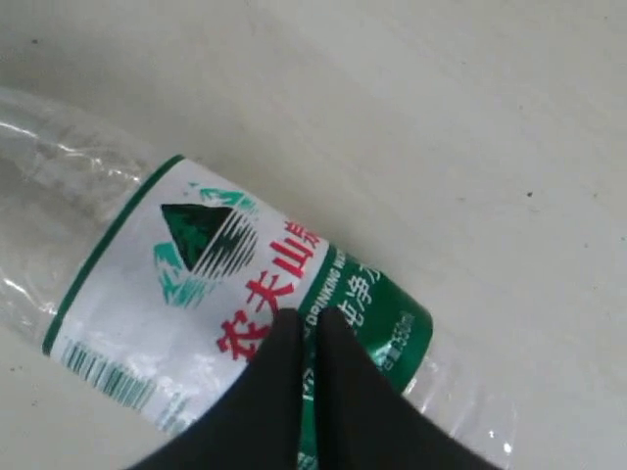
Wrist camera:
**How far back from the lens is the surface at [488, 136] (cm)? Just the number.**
16.8

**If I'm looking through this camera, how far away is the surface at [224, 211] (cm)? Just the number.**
13.6

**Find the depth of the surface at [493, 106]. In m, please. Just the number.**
0.167

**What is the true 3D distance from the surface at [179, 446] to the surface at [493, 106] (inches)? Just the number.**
5.8

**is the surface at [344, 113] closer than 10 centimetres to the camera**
No

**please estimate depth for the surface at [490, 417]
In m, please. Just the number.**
0.183

